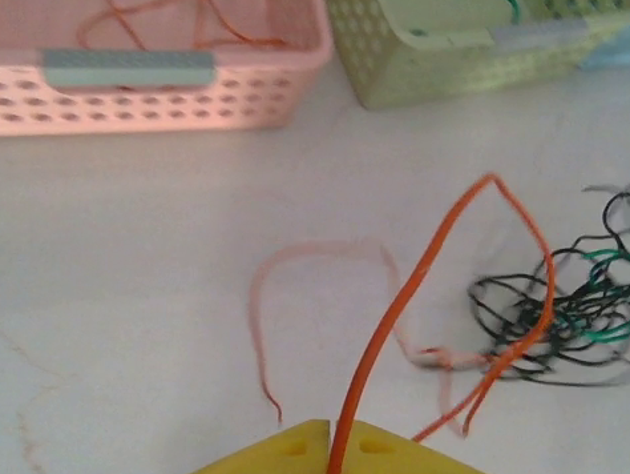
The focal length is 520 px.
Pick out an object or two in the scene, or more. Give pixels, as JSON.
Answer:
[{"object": "glossy red wire", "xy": [378, 341]}]

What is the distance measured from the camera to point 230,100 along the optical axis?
1.000 ft

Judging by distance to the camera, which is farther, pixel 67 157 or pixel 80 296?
pixel 67 157

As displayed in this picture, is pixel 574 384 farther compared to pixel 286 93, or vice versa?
pixel 574 384

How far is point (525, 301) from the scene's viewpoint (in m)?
0.349

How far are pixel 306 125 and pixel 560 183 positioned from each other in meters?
0.200

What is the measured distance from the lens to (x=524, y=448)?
1.029 feet

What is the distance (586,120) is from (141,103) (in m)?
0.350

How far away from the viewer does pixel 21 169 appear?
305mm

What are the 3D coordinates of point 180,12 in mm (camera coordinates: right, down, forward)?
(-93, -154, 365)

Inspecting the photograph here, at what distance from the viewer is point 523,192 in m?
0.385

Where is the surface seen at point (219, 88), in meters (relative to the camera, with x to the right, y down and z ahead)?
(-0.052, -0.081, 0.290)

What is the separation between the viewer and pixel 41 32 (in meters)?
0.335

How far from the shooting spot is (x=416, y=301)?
33.3 centimetres

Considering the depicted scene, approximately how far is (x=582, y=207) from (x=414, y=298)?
16.6cm

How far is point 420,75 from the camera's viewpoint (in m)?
0.339

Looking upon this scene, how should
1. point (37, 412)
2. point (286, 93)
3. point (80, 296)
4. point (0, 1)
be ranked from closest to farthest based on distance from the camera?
point (37, 412) < point (80, 296) < point (286, 93) < point (0, 1)

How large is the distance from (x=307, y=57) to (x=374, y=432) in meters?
0.234
